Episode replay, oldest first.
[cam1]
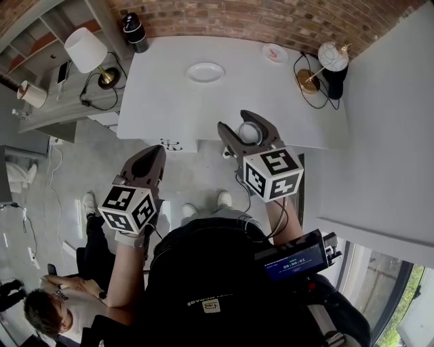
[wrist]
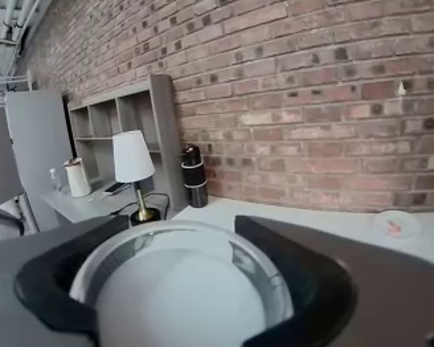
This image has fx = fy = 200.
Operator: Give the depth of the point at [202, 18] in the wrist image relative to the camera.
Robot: Roughly 64.0 centimeters.
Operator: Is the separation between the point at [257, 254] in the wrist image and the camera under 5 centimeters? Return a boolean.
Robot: false
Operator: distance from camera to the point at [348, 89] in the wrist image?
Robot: Approximately 54.2 centimeters.
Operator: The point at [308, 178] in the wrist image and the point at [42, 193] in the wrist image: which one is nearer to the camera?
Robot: the point at [308, 178] in the wrist image
